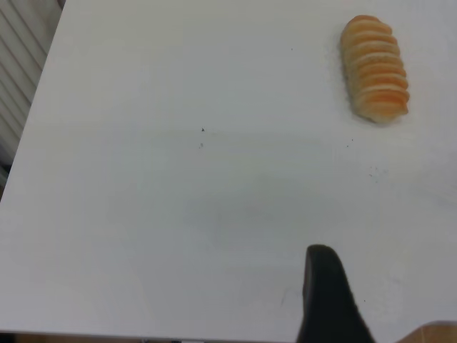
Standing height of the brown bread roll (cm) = 4.1
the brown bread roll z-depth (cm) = 48.9
